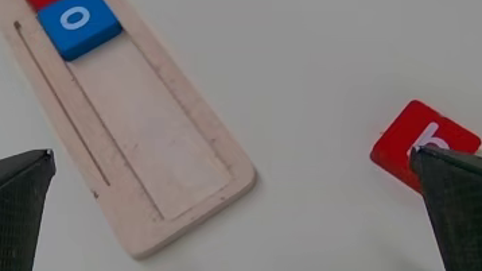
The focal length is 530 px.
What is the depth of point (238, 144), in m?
0.215
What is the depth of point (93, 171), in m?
0.217
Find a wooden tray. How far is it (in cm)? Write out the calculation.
Pixel: (160, 163)
Edges: (55, 130), (173, 62)
Size in the image = sqrt((173 - 55)**2 + (130 - 62)**2) = 136 px
Physical size ~ 6.0 cm
Depth = focal length * physical size / size in the image = 530 * 6.0 / 136 = 23.4 cm
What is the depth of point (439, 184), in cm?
9.4
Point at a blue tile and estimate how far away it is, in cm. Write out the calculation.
Pixel: (80, 22)
Edges: (50, 38), (108, 6)
Size in the image = sqrt((108 - 50)**2 + (38 - 6)**2) = 66 px
Physical size ~ 3.1 cm
Depth = focal length * physical size / size in the image = 530 * 3.1 / 66 = 24.9 cm
